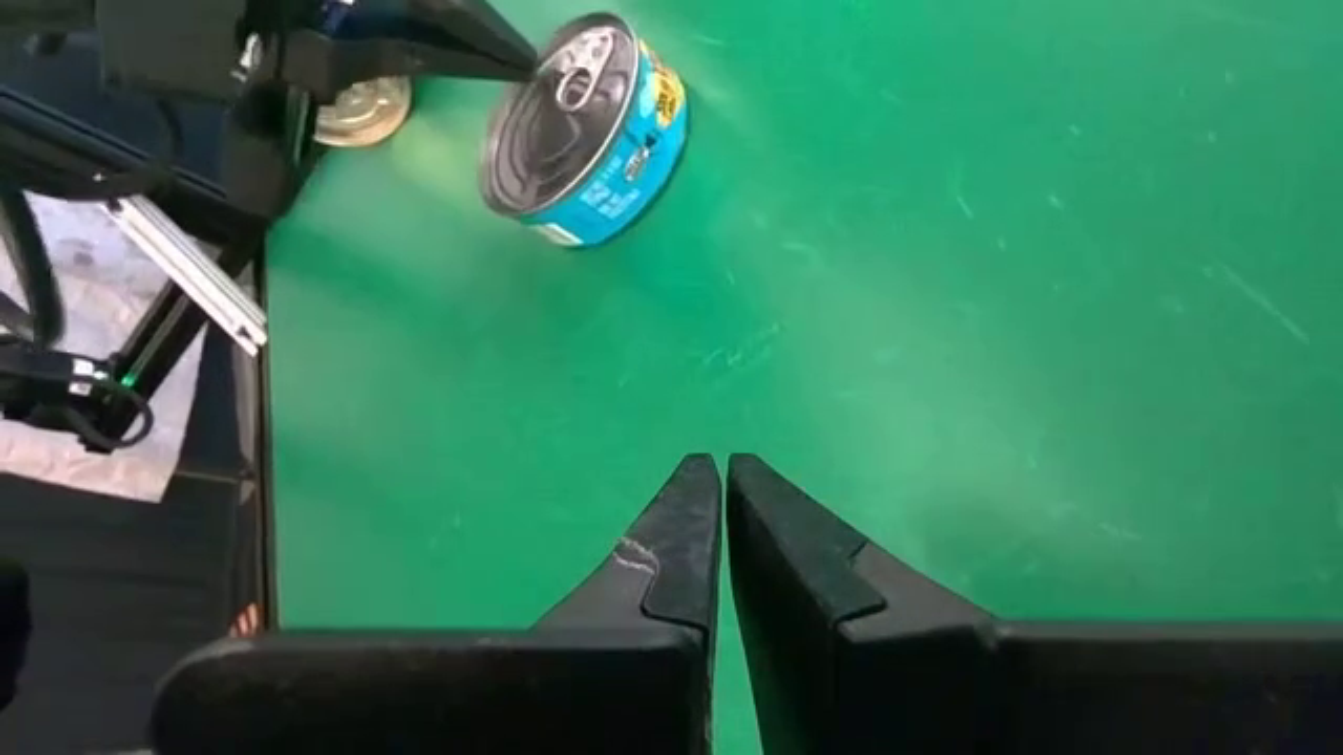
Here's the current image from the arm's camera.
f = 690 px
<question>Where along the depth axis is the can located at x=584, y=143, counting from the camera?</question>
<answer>239 millimetres</answer>
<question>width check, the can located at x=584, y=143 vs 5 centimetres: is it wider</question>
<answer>Yes</answer>
